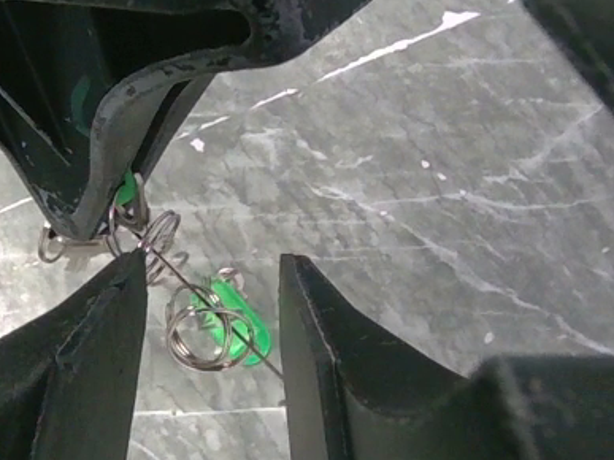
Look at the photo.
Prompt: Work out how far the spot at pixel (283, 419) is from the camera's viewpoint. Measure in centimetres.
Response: Around 33.4 centimetres.

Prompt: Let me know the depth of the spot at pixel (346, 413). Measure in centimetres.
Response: Around 6.6 centimetres.

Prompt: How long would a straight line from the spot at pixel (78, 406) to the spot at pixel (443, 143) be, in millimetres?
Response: It's about 312 millimetres.

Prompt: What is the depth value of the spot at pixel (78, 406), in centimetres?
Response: About 8.7 centimetres.

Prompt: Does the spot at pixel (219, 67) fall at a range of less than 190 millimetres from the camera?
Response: Yes.

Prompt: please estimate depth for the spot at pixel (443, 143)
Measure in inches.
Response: Its depth is about 14.7 inches.

